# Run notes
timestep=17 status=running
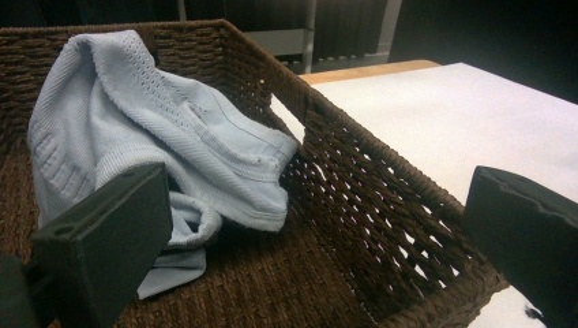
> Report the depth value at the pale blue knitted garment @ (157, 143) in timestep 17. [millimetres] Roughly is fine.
155 mm
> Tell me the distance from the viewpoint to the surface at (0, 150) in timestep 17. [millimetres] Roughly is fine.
305 mm
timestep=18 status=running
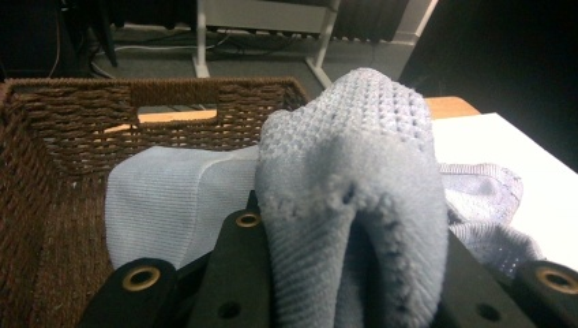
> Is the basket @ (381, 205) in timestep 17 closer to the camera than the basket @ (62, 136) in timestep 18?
yep
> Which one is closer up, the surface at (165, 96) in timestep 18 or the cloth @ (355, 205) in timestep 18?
the cloth @ (355, 205) in timestep 18
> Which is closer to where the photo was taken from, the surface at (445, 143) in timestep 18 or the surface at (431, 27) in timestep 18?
the surface at (445, 143) in timestep 18
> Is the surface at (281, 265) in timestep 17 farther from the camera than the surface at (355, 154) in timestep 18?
yep
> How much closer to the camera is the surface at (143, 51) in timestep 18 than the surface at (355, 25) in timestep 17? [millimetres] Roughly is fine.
719 mm
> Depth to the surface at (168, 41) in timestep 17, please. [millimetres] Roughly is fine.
352 mm
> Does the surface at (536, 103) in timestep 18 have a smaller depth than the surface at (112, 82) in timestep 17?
nope
